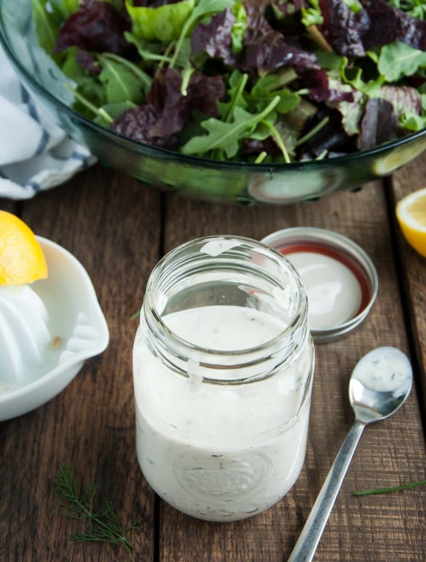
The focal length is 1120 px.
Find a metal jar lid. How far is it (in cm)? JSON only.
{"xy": [329, 277], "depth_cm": 63.2}
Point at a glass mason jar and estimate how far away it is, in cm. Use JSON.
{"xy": [223, 378], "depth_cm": 47.1}
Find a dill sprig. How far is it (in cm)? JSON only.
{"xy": [88, 513], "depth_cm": 54.1}
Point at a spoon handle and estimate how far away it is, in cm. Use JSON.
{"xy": [326, 498], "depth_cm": 54.1}
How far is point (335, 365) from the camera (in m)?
0.60
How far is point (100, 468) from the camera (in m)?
0.56
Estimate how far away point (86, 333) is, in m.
0.56
